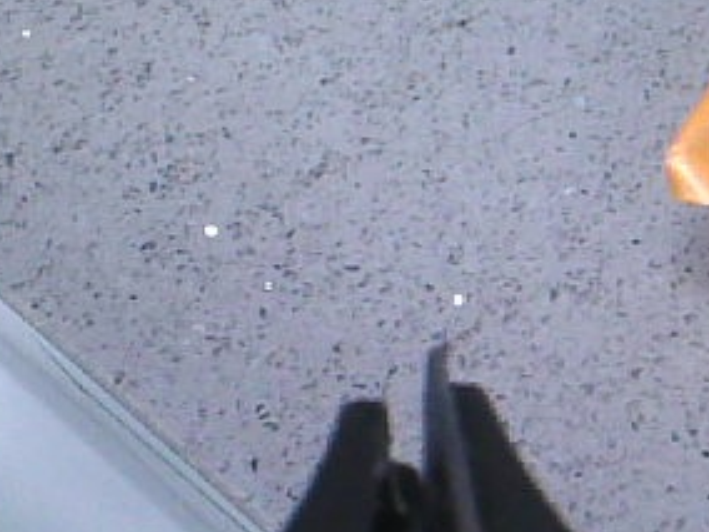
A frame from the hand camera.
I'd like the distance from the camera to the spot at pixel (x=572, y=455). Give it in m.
Close to 0.314 metres.
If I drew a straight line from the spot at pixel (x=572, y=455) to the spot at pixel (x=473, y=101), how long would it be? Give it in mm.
It's about 108 millimetres.
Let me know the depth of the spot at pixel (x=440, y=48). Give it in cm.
That's 36.7 centimetres.
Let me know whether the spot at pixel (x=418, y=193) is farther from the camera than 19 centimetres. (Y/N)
Y
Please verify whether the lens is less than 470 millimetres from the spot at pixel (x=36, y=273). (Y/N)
Y
